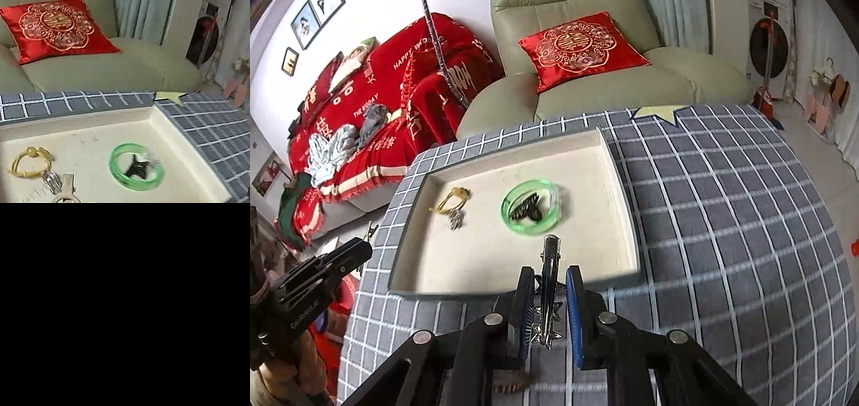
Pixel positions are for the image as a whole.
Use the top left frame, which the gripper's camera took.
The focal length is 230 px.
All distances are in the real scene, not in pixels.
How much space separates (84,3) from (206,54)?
135.8cm

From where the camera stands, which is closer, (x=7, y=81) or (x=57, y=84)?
(x=7, y=81)

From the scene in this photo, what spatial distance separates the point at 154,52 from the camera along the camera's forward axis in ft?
3.35

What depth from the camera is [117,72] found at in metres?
0.79

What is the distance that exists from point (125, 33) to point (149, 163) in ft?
3.84

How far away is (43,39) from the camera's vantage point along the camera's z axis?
0.79 metres

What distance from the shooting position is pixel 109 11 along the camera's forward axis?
4.190 feet

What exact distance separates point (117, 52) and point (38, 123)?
2.297 ft

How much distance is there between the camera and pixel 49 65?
0.74 meters

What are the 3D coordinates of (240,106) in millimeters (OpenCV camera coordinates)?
(1213, -12, 2170)

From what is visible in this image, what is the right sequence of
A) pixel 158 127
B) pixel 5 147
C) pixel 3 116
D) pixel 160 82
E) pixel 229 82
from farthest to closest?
pixel 229 82 → pixel 160 82 → pixel 158 127 → pixel 3 116 → pixel 5 147

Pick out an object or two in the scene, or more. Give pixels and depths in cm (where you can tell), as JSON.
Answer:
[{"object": "green bangle", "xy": [137, 171]}, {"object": "cream tray", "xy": [192, 158], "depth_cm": 34.0}, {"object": "yellow cord bracelet", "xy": [29, 160]}]

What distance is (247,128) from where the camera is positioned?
54.2 centimetres

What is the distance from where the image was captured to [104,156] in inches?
12.01

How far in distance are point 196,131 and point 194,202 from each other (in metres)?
0.18

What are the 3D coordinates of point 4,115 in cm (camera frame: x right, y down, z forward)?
(-19.4, 1.8, 33.0)

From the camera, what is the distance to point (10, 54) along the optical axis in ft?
2.59

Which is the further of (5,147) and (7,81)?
(7,81)
